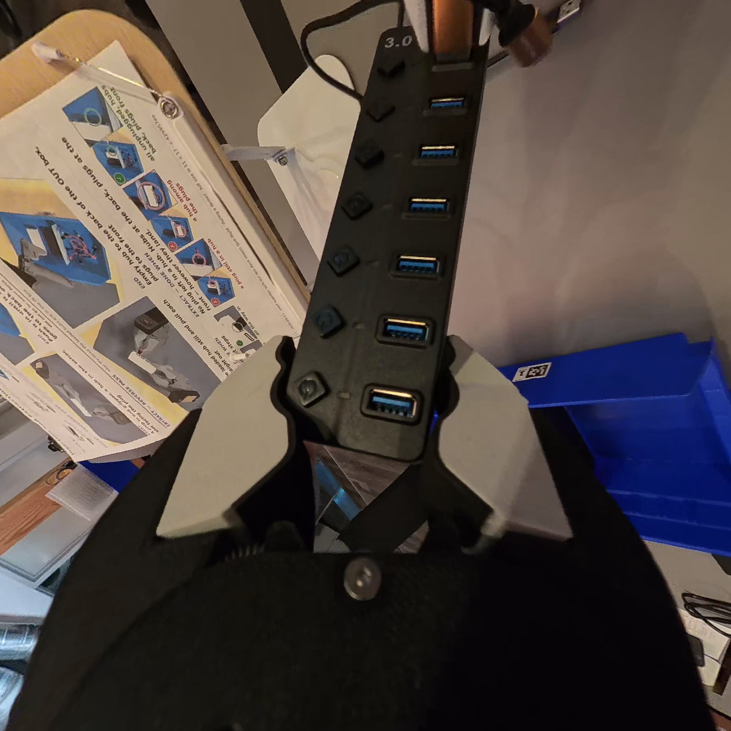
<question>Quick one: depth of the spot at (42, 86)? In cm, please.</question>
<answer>The spot at (42, 86) sits about 22.0 cm away.</answer>
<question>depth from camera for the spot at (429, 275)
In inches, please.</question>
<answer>It's 3.7 in away.</answer>
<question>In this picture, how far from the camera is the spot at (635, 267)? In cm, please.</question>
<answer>Around 27.8 cm.</answer>
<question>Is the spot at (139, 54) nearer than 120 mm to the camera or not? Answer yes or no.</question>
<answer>no</answer>
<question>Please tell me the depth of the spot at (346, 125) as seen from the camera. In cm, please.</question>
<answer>Roughly 33.2 cm.</answer>
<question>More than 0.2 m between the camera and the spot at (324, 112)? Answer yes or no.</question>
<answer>yes</answer>
